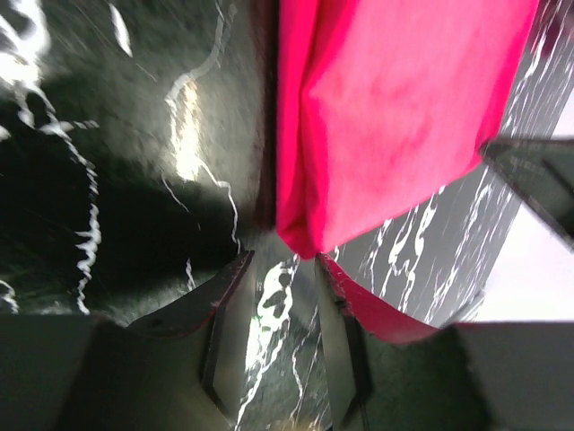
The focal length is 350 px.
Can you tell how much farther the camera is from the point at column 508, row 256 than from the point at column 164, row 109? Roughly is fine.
Roughly 54 cm farther from the camera.
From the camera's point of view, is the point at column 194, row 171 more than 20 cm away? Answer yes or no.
no
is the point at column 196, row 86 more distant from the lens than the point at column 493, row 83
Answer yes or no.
no
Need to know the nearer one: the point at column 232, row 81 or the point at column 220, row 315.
The point at column 220, row 315, I think.
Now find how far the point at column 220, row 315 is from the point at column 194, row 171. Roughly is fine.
It comes to 5 cm.
